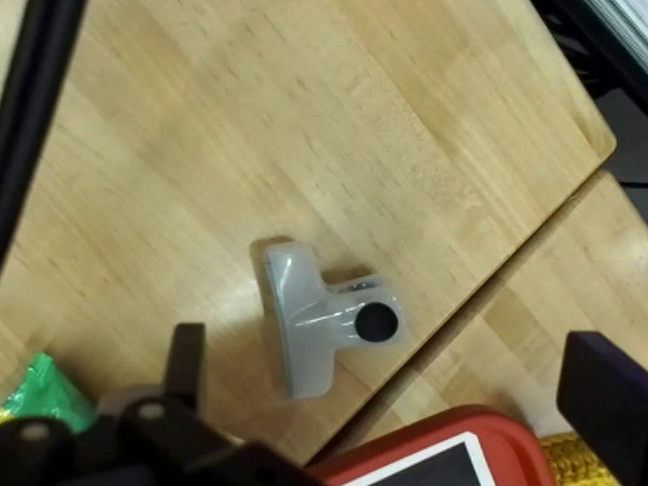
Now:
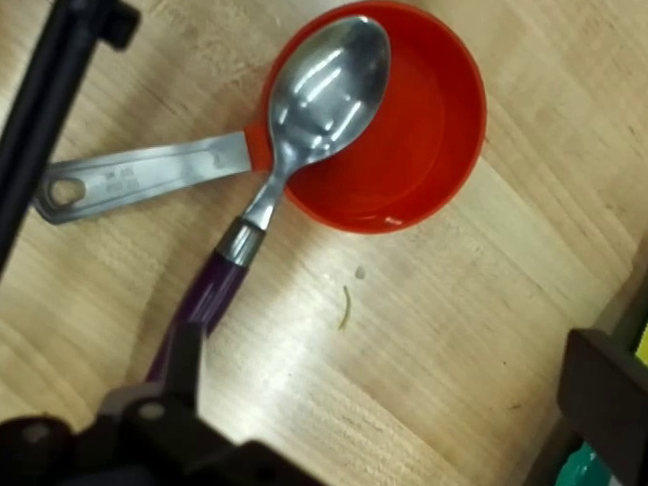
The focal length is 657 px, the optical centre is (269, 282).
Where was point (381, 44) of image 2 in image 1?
out of view
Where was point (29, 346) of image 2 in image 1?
out of view
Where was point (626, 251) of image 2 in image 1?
[10, 348]
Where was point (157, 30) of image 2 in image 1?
out of view
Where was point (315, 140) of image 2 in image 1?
out of view
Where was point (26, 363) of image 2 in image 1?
out of view
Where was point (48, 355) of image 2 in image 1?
out of view
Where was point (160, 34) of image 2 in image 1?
out of view
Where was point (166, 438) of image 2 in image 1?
on the gripper
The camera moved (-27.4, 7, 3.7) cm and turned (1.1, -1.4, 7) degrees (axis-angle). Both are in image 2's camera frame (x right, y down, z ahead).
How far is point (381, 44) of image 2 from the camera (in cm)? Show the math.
Match in image 1: out of view, so can't triangulate
Depth by eye ≈ 19.3 cm
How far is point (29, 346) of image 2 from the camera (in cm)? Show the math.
Match in image 1: out of view, so can't triangulate
Depth by eye ≈ 23.3 cm
